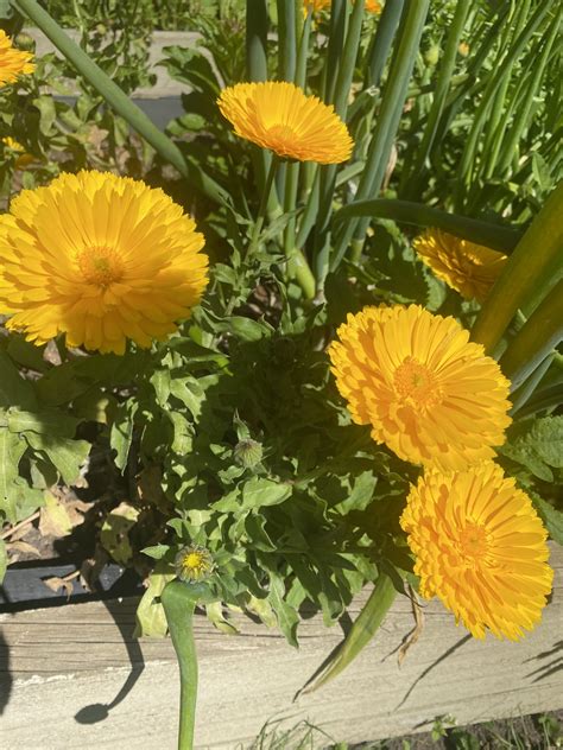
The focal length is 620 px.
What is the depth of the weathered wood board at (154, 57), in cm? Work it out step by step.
Endpoints: (26, 32), (200, 36)
Real span ~ 23.2 cm
Apparent span = sqrt((200 - 26)**2 + (36 - 32)**2) = 174 px
Depth = focal length * real span / apparent span = 620 * 23.2 / 174 = 82.7 cm
